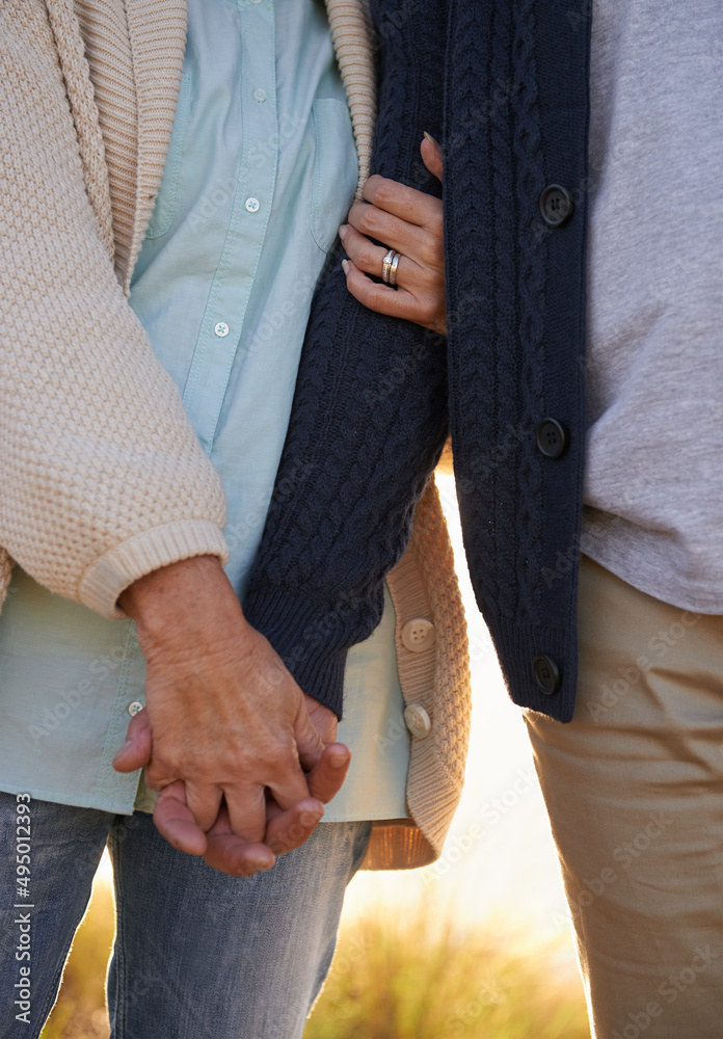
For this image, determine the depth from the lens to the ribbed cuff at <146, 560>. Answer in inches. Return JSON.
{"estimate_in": 33.0}
